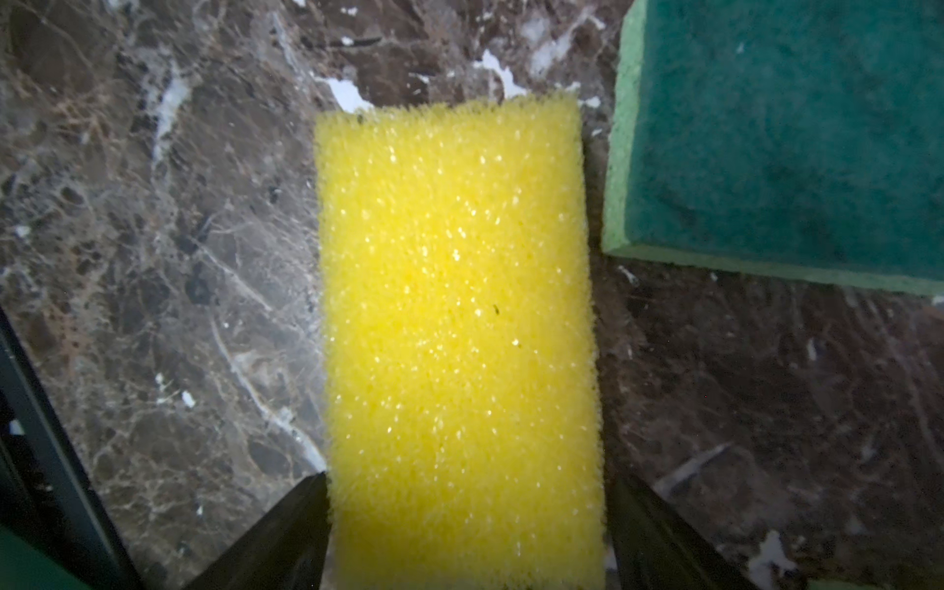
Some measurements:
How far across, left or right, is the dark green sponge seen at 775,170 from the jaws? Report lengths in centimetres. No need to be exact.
8 centimetres right

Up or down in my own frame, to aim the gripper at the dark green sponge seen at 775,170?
up

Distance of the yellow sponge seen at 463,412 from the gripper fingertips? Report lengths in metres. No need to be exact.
0.03 metres

